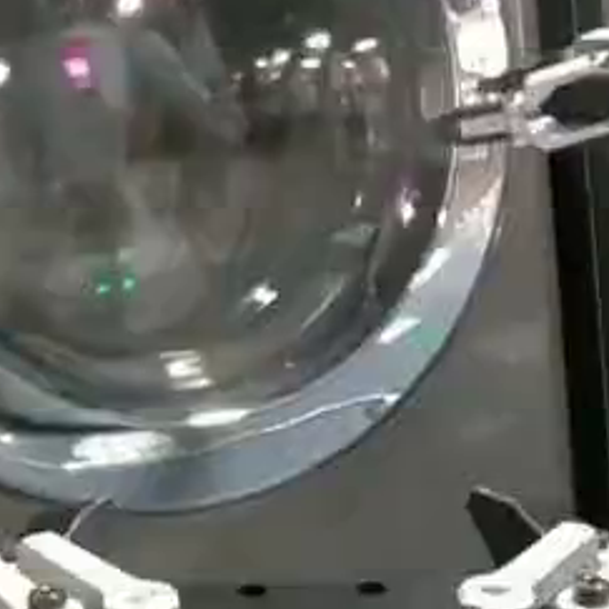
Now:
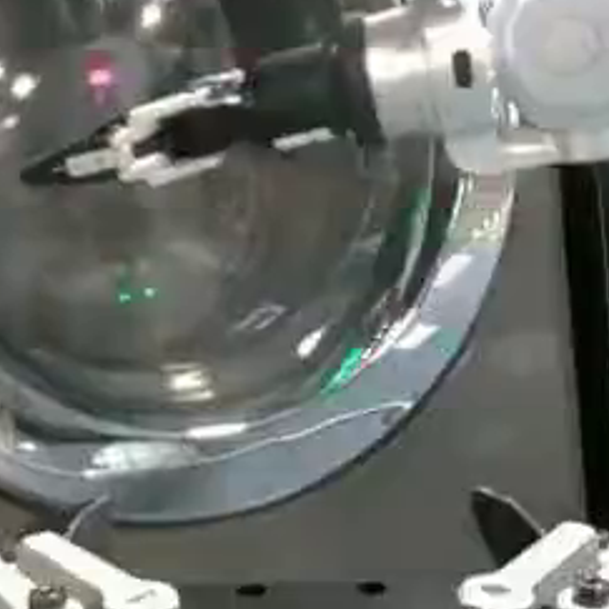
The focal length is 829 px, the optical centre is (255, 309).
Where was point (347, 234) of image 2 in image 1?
[333, 227]
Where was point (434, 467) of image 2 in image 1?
[423, 456]
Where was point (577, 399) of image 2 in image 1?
[566, 389]
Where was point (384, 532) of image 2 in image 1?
[373, 521]
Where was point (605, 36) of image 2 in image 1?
moved
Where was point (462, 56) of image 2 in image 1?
moved
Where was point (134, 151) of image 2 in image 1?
moved
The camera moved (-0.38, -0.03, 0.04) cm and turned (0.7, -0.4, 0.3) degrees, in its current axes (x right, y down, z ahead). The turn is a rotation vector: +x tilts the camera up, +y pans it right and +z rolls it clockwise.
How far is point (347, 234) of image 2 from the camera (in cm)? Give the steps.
Match in image 1: (333, 227)
Lens distortion: small
Corrected for the turn = (333, 227) rotated by (-0.7, 0.4, -0.3) degrees = (338, 237)
Parallax in x = 338 − 347 = -9 px, too small to triangulate
Estimated depth ≈ 63.4 cm
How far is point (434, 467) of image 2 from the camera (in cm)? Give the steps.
Match in image 1: (423, 456)
Lens distortion: small
Corrected for the turn = (423, 456) rotated by (-0.7, 0.4, -0.3) degrees = (430, 466)
Parallax in x = 430 − 434 = -4 px, too small to triangulate
Estimated depth ≈ 72.8 cm
